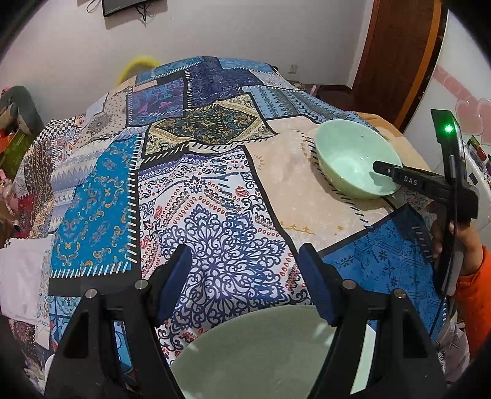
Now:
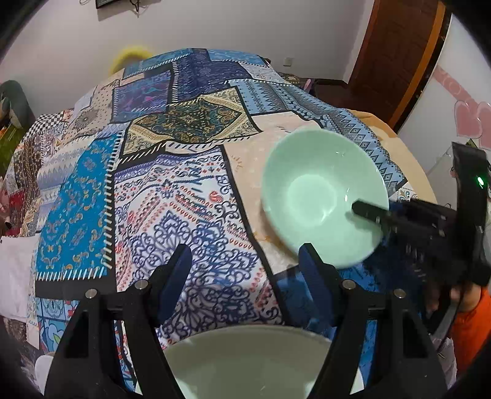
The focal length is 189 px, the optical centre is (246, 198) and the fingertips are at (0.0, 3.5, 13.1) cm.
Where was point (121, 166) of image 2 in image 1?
[144, 165]
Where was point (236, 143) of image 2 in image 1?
[256, 144]
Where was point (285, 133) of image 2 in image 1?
[301, 134]
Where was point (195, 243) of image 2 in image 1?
[225, 233]
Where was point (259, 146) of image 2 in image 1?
[278, 146]
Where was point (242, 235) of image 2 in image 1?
[269, 225]
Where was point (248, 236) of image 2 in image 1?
[275, 226]
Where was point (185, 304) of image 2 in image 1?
[219, 290]
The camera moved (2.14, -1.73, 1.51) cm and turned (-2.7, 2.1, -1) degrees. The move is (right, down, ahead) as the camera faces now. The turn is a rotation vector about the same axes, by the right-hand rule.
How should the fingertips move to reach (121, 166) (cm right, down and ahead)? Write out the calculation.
Same point in image 1: (144, 165)
Lens distortion: too large to triangulate
Depth ≈ 23.2 cm
Right of the camera ≈ -18.4 cm
Down from the camera ≈ -4.7 cm
Offset = (right, down, depth) - fingertips = (-18.4, -4.7, 23.2) - (0.0, 3.5, 13.1) = (-18.4, -8.2, 10.1) cm
Between the fingers? no
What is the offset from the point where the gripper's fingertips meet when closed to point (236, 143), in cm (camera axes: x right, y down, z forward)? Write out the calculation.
Same point in image 1: (256, 144)
Lens distortion: too large to triangulate
Depth ≈ 25.6 cm
Right of the camera ≈ -1.3 cm
Down from the camera ≈ -7.6 cm
Offset = (right, down, depth) - fingertips = (-1.3, -7.6, 25.6) - (0.0, 3.5, 13.1) = (-1.3, -11.1, 12.5) cm
Between the fingers? no
